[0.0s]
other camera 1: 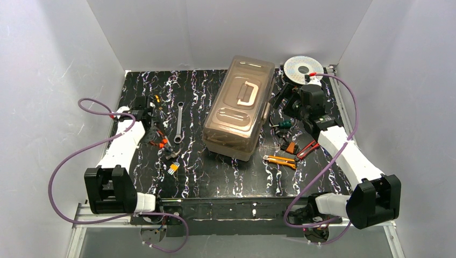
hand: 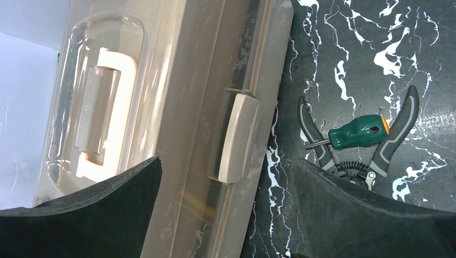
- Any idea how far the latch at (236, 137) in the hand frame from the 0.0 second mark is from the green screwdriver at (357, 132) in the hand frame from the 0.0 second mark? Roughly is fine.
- I'd say 0.14m.
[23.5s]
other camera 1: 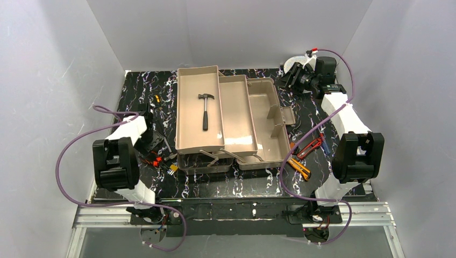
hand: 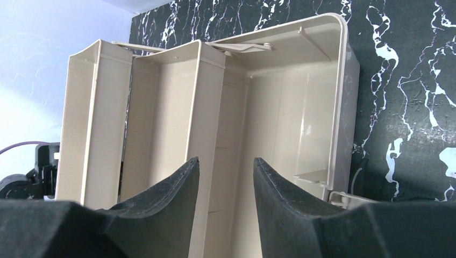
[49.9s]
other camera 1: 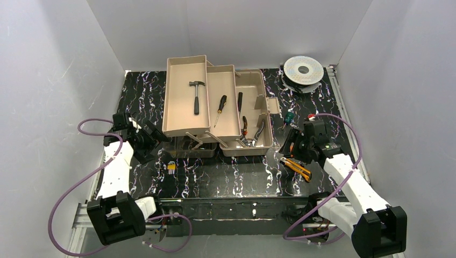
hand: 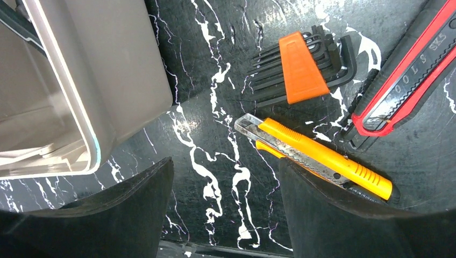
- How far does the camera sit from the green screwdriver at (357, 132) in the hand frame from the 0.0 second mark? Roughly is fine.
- That's 0.26m.
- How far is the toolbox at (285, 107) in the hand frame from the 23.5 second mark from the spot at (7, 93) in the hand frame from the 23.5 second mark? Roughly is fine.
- roughly 0.75m
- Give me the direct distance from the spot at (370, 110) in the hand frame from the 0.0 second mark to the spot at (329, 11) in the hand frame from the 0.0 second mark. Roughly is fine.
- Somewhere around 0.15m.
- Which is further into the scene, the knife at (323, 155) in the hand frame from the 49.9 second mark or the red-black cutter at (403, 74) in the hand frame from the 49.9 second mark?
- It's the knife.
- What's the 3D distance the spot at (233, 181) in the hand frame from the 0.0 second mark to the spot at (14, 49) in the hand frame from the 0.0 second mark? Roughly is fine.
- approx 0.83m
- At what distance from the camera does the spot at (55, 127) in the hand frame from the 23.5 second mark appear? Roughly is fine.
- Close to 0.72m.
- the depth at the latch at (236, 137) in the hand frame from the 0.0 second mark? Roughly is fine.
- It's 0.22m away.
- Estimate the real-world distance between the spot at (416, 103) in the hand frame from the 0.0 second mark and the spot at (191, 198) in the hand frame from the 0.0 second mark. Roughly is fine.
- Estimated: 0.26m.
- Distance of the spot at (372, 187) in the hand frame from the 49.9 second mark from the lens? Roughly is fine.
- Approximately 0.18m.
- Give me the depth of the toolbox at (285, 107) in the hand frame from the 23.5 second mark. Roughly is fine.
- Somewhere near 0.36m.
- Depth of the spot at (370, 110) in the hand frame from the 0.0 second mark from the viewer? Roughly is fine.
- Looks like 0.28m.
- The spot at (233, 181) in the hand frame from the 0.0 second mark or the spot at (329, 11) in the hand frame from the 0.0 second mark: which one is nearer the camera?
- The spot at (233, 181) in the hand frame from the 0.0 second mark, I think.
